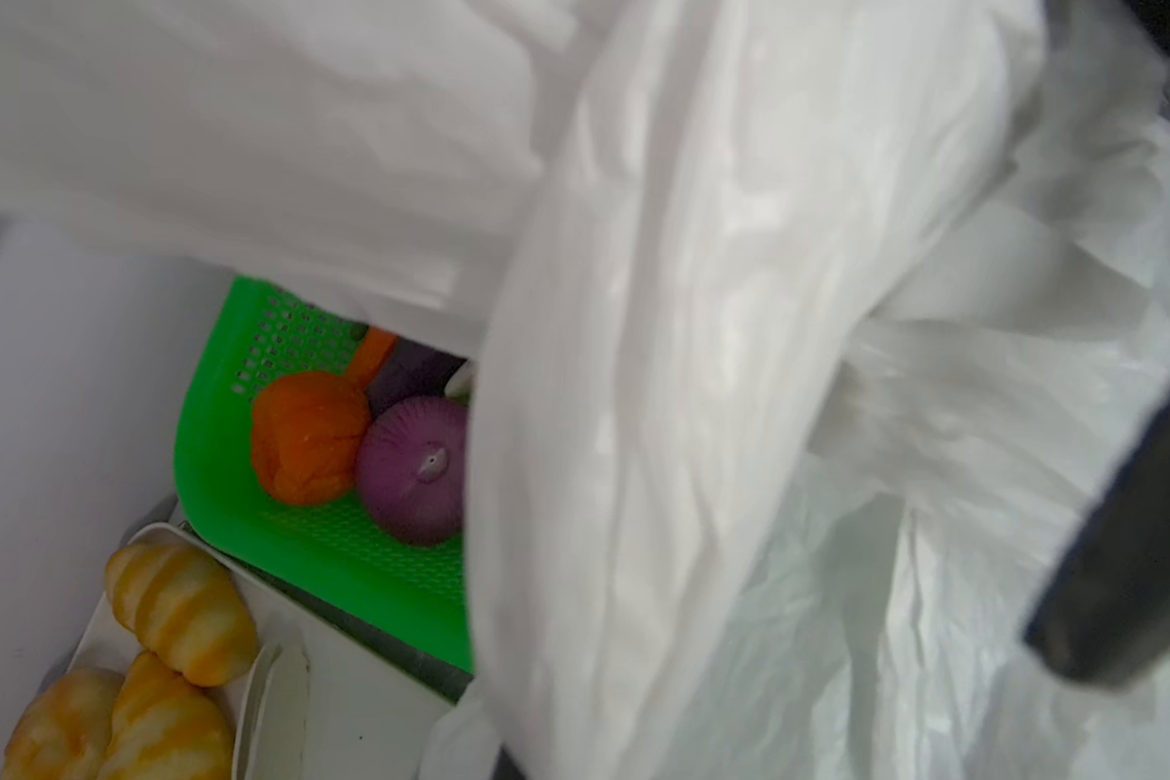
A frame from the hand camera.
Which way should a virtual pan shift the view, right or left, so that the green basket seen at (328, 551) drifts toward the centre?
left
If the green basket seen at (328, 551) were knocked straight sideways toward the closer of the photo's left and right edges, which edge would it head for, right or left?
left
